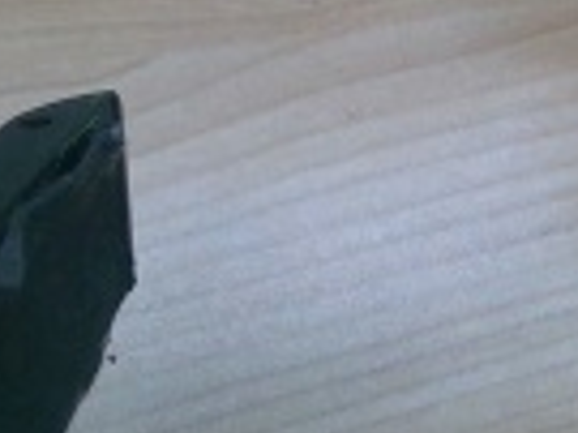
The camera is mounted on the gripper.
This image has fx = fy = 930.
| more remote of point (66,383) and point (100,49) | point (100,49) |
| est. distance point (267,220) to point (280,62) (centimeters) | 3.7 |
| d(point (306,147), point (177,173)) (centimeters) | 2.5 |
